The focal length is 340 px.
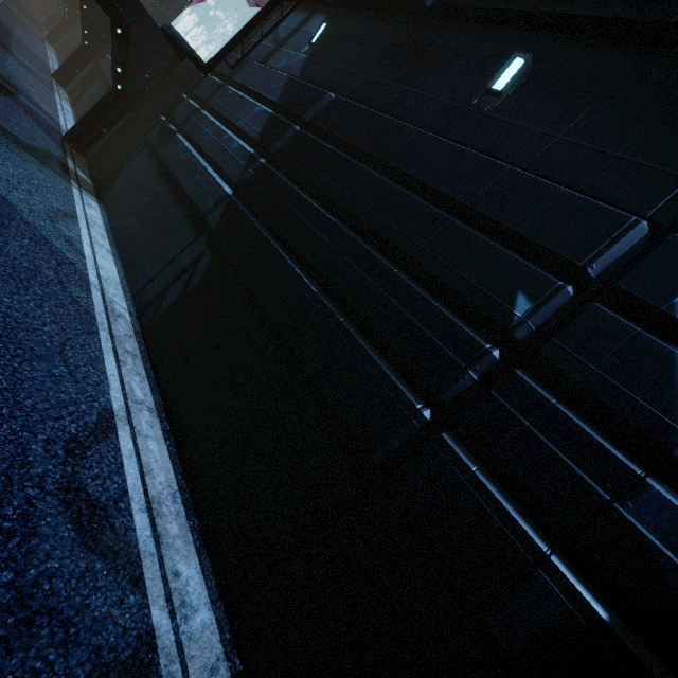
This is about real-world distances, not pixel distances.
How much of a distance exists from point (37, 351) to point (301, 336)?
10.6ft

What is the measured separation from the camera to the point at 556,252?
3510mm

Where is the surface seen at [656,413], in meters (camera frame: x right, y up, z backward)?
(2.49, -0.59, -2.66)

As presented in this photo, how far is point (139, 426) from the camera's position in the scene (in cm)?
466

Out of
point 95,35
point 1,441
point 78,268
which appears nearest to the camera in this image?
point 1,441

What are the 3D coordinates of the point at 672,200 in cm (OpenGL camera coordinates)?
(338, 140, -344)

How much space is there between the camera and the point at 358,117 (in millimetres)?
5977

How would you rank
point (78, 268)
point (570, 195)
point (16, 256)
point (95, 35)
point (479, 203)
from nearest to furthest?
point (570, 195) → point (479, 203) → point (16, 256) → point (78, 268) → point (95, 35)

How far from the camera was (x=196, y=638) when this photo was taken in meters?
3.23

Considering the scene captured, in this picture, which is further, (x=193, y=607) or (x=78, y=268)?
(x=78, y=268)

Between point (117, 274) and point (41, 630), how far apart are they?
674 centimetres

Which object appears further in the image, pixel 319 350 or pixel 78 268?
pixel 78 268

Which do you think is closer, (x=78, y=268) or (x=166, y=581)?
(x=166, y=581)

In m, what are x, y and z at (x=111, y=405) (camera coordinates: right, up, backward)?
(-3.03, -0.88, -4.53)

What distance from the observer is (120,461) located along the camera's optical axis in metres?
3.99

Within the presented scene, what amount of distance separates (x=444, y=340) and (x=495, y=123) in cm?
352

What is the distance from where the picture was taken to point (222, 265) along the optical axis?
625 centimetres

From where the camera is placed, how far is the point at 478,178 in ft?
14.2

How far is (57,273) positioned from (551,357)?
287 inches

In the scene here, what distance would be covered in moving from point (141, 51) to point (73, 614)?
15.1 metres

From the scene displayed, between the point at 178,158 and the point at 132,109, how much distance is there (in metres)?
5.82

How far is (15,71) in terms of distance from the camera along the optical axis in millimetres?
13102

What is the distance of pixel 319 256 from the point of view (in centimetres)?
496
